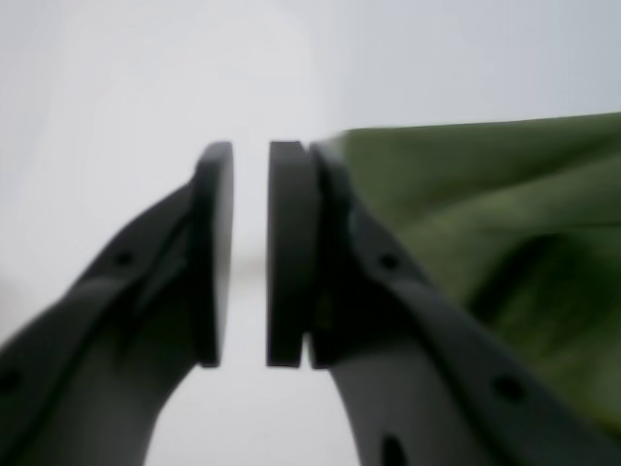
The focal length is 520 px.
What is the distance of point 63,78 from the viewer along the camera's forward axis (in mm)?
288

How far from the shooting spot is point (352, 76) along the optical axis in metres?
0.250

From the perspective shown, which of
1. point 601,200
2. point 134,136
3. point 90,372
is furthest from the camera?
point 134,136

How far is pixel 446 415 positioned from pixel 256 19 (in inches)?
9.79

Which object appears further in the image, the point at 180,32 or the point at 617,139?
the point at 180,32

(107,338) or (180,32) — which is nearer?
(107,338)

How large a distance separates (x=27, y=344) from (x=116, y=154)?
0.724ft

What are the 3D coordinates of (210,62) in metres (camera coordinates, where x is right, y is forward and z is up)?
(-0.053, 0.269, 0.090)

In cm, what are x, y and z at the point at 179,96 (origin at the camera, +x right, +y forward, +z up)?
(-7.0, 26.8, 7.2)

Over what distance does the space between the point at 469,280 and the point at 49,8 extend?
28.8 centimetres

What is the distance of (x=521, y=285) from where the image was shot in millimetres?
216

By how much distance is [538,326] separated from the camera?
0.211 meters

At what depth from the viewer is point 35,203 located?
0.892 feet

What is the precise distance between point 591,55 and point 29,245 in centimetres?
28.6

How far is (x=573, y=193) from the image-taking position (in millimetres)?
221

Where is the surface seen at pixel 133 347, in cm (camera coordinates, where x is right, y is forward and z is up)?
(-2.7, 7.8, -1.7)

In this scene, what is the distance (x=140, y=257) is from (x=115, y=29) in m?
0.252

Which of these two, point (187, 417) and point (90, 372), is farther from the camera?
point (187, 417)

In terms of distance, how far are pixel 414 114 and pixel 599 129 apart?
0.074 meters

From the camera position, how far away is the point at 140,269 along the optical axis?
0.267ft

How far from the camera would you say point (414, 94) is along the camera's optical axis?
0.794ft

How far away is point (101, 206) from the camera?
0.861 feet

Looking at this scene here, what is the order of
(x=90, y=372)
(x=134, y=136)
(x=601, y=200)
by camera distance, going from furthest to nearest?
(x=134, y=136)
(x=601, y=200)
(x=90, y=372)
